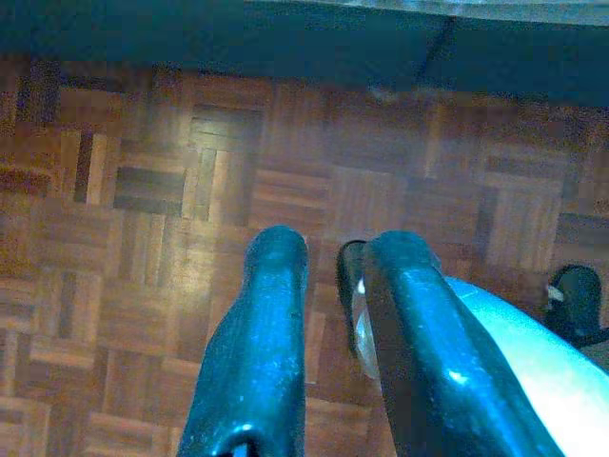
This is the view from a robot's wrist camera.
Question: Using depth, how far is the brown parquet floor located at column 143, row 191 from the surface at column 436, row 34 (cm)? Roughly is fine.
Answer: I'd say 52 centimetres.

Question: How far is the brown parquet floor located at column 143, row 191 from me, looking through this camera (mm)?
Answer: Maybe 675 millimetres.

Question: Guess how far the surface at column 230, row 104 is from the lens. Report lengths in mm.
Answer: 658 millimetres from the camera.

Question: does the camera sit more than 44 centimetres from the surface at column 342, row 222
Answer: Yes.

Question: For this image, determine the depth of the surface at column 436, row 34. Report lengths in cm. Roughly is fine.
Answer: The depth is 42 centimetres.

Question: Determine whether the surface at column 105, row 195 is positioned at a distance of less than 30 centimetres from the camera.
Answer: No.

